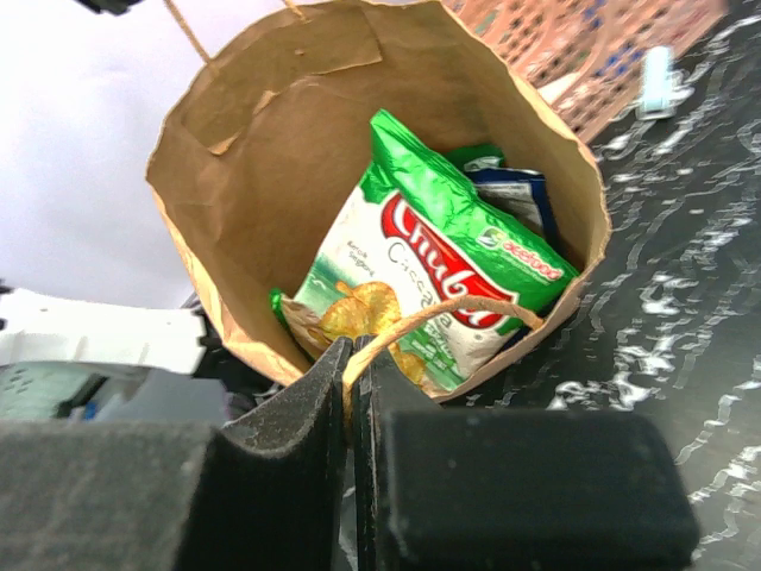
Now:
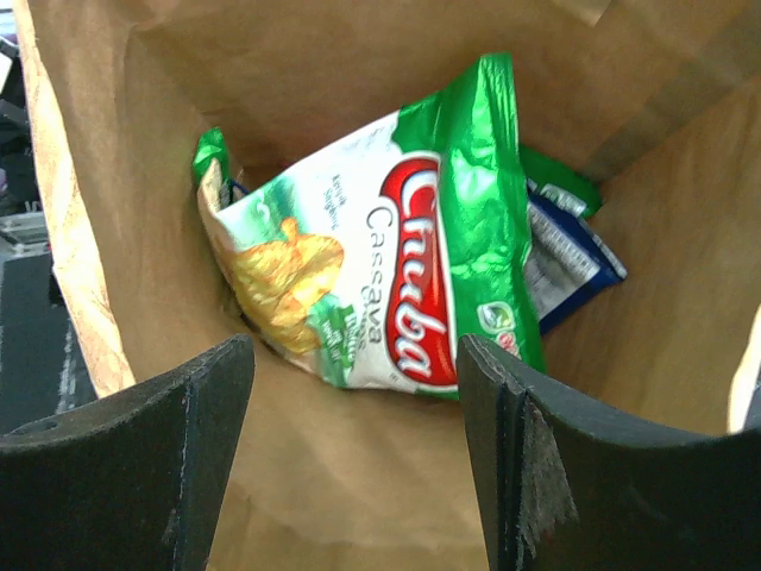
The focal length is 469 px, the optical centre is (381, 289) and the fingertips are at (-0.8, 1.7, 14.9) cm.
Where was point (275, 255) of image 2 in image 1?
[345, 308]
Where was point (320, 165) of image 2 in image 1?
[335, 240]
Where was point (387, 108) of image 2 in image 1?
[349, 189]
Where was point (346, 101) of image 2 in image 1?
[323, 204]
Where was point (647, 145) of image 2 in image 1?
[472, 100]
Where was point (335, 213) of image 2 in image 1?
[366, 264]
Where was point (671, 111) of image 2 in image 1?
[456, 75]
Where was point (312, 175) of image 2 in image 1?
[334, 248]
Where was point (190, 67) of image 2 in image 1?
[243, 249]
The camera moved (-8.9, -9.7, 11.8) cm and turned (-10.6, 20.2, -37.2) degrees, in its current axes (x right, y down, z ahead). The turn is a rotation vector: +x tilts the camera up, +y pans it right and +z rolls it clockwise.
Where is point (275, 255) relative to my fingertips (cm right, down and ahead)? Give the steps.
In image 1: (345, 308)
Lens distortion: small
Corrected for the turn = (345, 308) rotated by (10.6, -20.2, 37.2) degrees = (201, 139)
Shift in y = 139 - 255 = -116 px
Pixels from centre = 139 - 289 = -150 px
Depth = (focal length * move down - pixels from centre * move ahead) / shift = (469 * (-9.7) - (-150) * 11.8) / (-116) = (-4549.3 - (-1770)) / (-116) = -2779.3 / (-116) = 24.0 cm
Right of the camera = (x - centre x) * depth / focal length = (275 - 381) * 24.0 / 469 = -5.4 cm
Down from the camera = (y - centre y) * depth / focal length = (255 - 289) * 24.0 / 469 = -1.7 cm
Offset = (right, down, depth) - fingertips = (-5.4, -1.7, 24.0) - (-0.8, 1.7, 14.9) = (-4.6, -3.4, 9.1) cm
Would closing now pinch that exact spot? no
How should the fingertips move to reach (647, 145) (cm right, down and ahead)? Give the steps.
In image 1: (472, 100)
Lens distortion: small
Corrected for the turn = (472, 100) rotated by (10.6, -20.2, 37.2) degrees = (444, 56)
Shift in x = 444 - 647 = -203 px
Pixels from centre = 444 - 381 = 63 px
Depth = (focal length * move right - pixels from centre * move ahead) / shift = (469 * (-8.9) - 63 * 11.8) / (-203) = (-4174.1 - 743.4) / (-203) = -4917.5 / (-203) = 24.2 cm
Right of the camera: about 13.9 cm
Down from the camera: about -7.5 cm
Offset = (right, down, depth) - fingertips = (13.9, -7.5, 24.2) - (-0.8, 1.7, 14.9) = (14.7, -9.2, 9.3) cm
Would closing now pinch that exact spot? no
